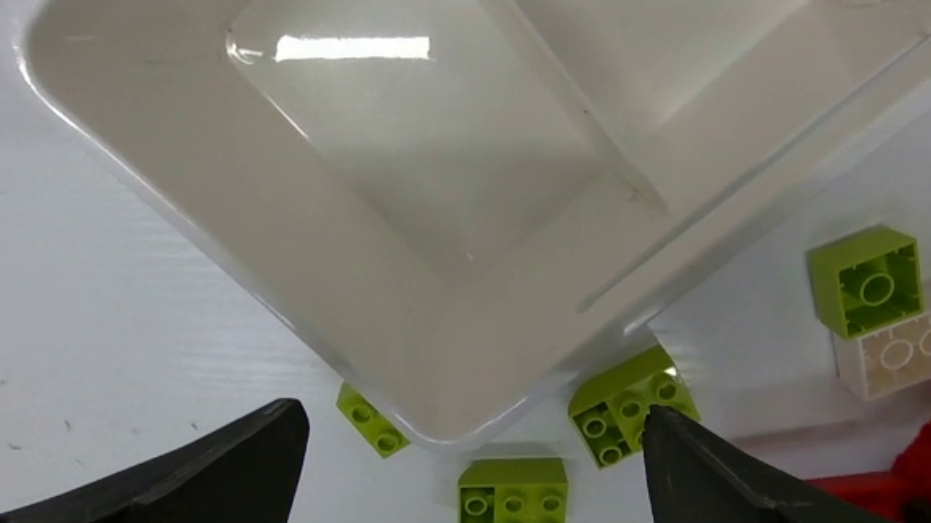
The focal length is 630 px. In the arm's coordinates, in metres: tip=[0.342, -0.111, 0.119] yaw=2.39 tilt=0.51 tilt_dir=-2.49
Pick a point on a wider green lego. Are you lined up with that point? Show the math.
Wider green lego: at (609, 409)
Spot straight below the gripper: (456, 308)
Gap right in the image ≈ 0.062 m
Gap up in the image ≈ -0.047 m
Image right, in the arm's axes = (cos(yaw), sin(yaw)) = (cos(2.39), sin(2.39)) = (-0.731, 0.683)
Image up, in the arm's axes = (-sin(yaw), cos(yaw)) = (-0.683, -0.731)
Move = gap right × image right + gap up × image up = 0.062 × (-0.731, 0.683) + (-0.047) × (-0.683, -0.731) = (-0.013, 0.077) m
Target = tip + move = (0.342, -0.111) + (-0.013, 0.077) = (0.329, -0.034) m
Length of the move = √((-0.013)² + 0.077²) = 0.078 m
Lined up (within 0.02 m)? 0.078 ≥ 0.02, so no
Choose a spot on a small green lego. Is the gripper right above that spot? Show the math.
Small green lego: at (512, 501)
Spot straight below the gripper: (456, 308)
Gap right in the image ≈ 0.023 m
Gap up in the image ≈ -0.089 m
Image right, in the arm's axes = (cos(yaw), sin(yaw)) = (cos(2.39), sin(2.39)) = (-0.731, 0.683)
Image up, in the arm's axes = (-sin(yaw), cos(yaw)) = (-0.683, -0.731)
Move = gap right × image right + gap up × image up = 0.023 × (-0.731, 0.683) + (-0.089) × (-0.683, -0.731) = (0.044, 0.081) m
Target = tip + move = (0.342, -0.111) + (0.044, 0.081) = (0.386, -0.030) m
Length of the move = √(0.044² + 0.081²) = 0.092 m
Lined up (within 0.02 m)? 0.092 ≥ 0.02, so no
